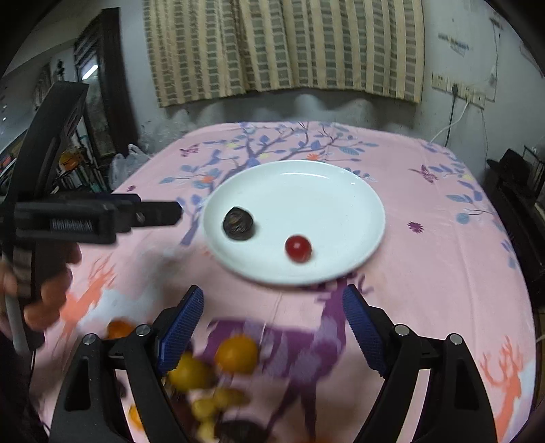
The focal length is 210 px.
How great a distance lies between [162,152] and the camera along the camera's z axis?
55.9cm

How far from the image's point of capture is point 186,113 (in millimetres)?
1089

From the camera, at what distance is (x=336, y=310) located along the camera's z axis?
20.1 cm

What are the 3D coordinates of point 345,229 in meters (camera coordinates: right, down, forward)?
(0.099, -0.004, 0.277)

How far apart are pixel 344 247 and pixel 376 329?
18.5 centimetres

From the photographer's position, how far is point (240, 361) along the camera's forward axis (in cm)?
15.2

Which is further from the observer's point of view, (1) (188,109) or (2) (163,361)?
(1) (188,109)

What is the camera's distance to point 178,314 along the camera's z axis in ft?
0.277

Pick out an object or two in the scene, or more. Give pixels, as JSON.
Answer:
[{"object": "wall notice", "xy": [453, 42]}]

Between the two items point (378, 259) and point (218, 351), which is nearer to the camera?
point (218, 351)

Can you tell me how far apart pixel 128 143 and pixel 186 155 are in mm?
1213

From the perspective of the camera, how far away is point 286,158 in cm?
43.1

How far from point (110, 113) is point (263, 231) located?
1570 mm

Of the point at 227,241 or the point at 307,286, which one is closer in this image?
the point at 307,286

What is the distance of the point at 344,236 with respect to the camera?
26.7 centimetres

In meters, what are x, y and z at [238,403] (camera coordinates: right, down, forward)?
(-0.030, 0.147, 0.134)

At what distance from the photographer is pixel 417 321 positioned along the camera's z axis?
17.2cm

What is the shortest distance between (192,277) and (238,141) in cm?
41.3
